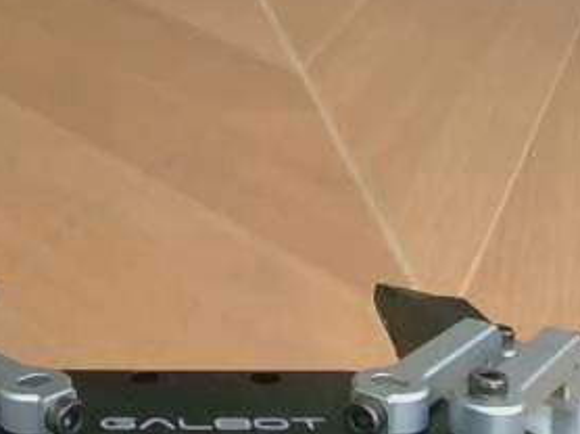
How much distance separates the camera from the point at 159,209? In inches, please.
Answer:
16.3 in
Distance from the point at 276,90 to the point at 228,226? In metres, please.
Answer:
0.118 m
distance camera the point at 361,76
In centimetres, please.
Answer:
52.9 cm
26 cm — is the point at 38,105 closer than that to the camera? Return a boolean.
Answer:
False
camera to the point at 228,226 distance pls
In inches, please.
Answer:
16.4 in
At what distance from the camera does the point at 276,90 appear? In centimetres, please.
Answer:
49.9 cm
